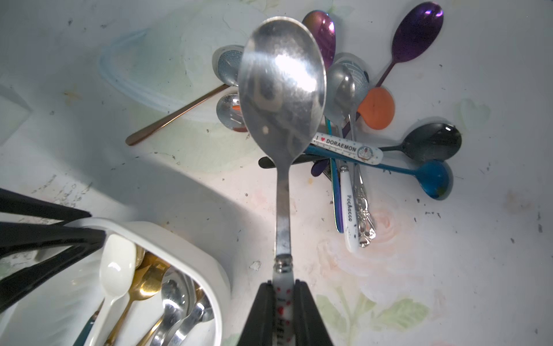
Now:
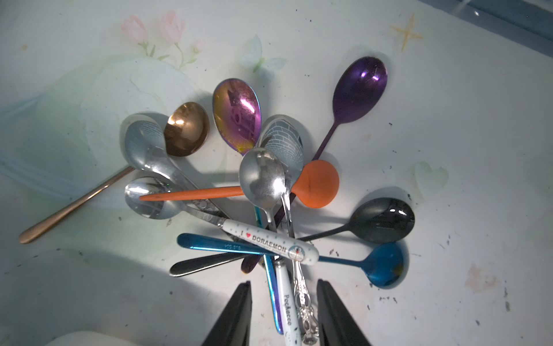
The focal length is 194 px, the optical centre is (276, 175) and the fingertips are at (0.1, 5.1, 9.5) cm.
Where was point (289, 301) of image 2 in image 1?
[351, 201]
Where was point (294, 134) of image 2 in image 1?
[358, 68]
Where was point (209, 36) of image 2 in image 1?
out of view
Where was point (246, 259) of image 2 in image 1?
[316, 164]
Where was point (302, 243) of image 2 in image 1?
[370, 145]
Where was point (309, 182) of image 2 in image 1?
[373, 102]
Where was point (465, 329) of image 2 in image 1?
[501, 246]
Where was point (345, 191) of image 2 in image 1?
[398, 119]
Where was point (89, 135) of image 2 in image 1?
[186, 61]
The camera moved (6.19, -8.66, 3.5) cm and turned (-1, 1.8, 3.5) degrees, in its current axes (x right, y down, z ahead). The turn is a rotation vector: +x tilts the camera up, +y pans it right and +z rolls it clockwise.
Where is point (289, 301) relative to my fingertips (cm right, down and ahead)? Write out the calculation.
In image 1: (351, 201)
Lens distortion: small
With the camera's turn undone = (351, 201) rotated by (1, -1.8, -3.5) degrees = (345, 193)
Shift in y = 193 − 301 = -108 px
Pixels from centre = 193 − 175 = 18 px
Depth = (focal length × move down − pixels from centre × move ahead) ÷ shift = (194 × (-8.66) − 18 × 3.5) ÷ (-108) = (-1680.04 − 63) ÷ (-108) = -1743.04 ÷ (-108) = 16.1 cm
Right of the camera ≈ 1.1 cm
Down from the camera ≈ 9.7 cm
Offset = (right, down, depth) − fingertips = (1.1, 9.7, 16.1) − (0.1, 5.1, 9.5) = (1.0, 4.6, 6.6) cm
Between the fingers? no
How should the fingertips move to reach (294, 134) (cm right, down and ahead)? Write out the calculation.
In image 1: (358, 68)
Lens distortion: small, but non-square pixels can throw off triangulation
Depth by eye ≈ 17.7 cm
Right of the camera ≈ 1.7 cm
Down from the camera ≈ -3.5 cm
Offset = (right, down, depth) − fingertips = (1.7, -3.5, 17.7) − (0.1, 5.1, 9.5) = (1.6, -8.6, 8.2) cm
Between the fingers? no
